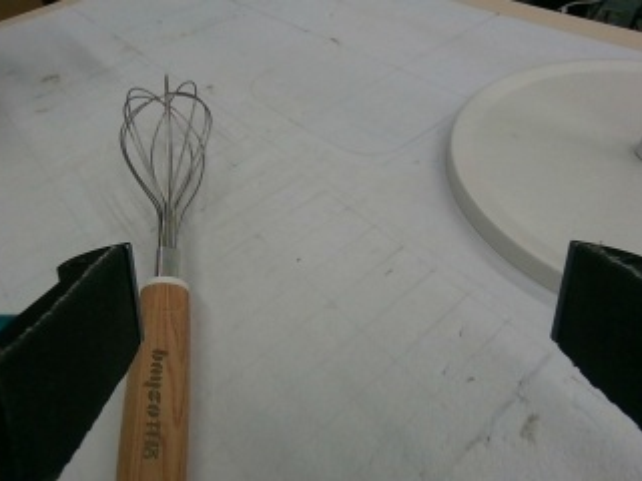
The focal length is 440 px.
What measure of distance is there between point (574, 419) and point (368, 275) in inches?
3.76

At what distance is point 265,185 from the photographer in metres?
0.26

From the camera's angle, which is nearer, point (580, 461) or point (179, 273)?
point (580, 461)

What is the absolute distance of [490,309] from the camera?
19.0 cm

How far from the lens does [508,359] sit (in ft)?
0.57

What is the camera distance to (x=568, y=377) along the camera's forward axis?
16.8 cm

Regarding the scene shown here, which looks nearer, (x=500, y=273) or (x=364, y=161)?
(x=500, y=273)

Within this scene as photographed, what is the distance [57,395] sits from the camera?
0.204 feet

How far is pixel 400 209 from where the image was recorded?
0.23 m

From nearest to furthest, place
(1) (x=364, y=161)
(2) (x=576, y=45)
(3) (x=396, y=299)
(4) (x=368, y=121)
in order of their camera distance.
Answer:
(3) (x=396, y=299)
(1) (x=364, y=161)
(4) (x=368, y=121)
(2) (x=576, y=45)

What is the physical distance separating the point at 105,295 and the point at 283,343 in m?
0.12

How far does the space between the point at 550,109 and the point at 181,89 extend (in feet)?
0.86

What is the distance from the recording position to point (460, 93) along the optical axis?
0.30 meters

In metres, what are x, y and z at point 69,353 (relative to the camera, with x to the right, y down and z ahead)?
(-0.039, 0.018, 0.065)

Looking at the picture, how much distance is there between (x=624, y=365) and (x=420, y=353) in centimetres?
10.3

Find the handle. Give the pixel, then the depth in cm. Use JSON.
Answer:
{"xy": [157, 377], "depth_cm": 15.7}

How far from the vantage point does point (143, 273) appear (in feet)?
0.71

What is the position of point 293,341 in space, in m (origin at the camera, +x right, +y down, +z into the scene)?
(-0.012, 0.043, 0.186)
